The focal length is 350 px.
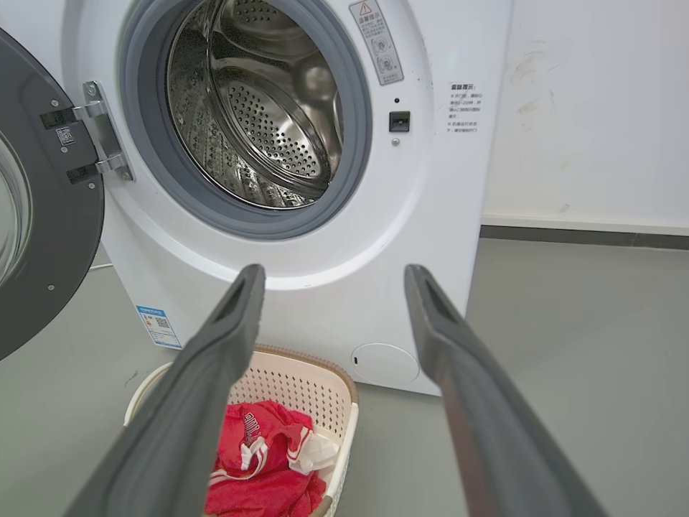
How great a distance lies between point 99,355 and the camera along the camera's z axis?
0.770m

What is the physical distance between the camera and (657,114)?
801mm

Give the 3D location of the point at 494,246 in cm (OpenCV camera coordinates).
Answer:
(42.2, -3.3, 102.1)

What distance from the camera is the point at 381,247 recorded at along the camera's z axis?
1.525 feet

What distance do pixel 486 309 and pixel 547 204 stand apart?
1.222ft

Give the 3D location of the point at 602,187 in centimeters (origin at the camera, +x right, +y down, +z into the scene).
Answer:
(65.2, -17.9, 91.4)

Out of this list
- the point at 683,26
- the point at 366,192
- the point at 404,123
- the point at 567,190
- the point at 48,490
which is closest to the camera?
the point at 404,123

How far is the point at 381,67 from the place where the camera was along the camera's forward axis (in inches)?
14.34

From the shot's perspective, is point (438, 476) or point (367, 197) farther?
point (438, 476)

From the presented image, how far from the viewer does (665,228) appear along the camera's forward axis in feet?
3.031

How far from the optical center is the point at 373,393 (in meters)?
0.658

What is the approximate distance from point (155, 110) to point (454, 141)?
409mm

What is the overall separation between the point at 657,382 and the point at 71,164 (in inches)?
39.41

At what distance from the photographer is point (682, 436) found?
1.825 feet

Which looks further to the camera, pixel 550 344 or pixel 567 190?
pixel 567 190

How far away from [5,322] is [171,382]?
1.786 feet

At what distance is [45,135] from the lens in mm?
412

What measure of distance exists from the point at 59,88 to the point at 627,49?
1040mm

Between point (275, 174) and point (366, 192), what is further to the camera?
point (275, 174)

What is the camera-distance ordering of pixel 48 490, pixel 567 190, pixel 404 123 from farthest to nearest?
pixel 567 190 → pixel 48 490 → pixel 404 123

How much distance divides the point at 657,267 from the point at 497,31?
0.895m

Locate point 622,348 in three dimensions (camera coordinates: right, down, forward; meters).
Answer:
(0.542, 0.176, 0.704)

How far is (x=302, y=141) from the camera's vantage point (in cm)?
81.0
